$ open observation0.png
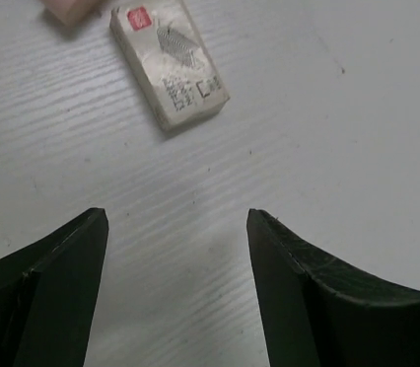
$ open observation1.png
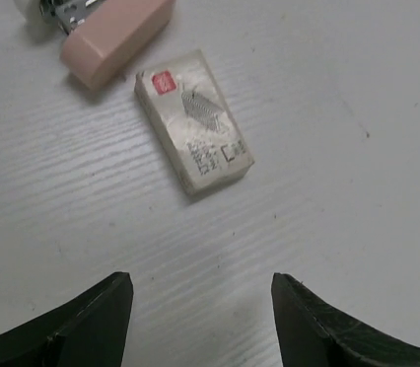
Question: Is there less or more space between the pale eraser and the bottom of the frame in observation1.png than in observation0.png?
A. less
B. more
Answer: A

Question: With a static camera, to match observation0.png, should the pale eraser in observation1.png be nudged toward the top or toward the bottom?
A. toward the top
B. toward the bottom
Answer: A

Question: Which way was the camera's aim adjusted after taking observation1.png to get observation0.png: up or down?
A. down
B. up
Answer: A

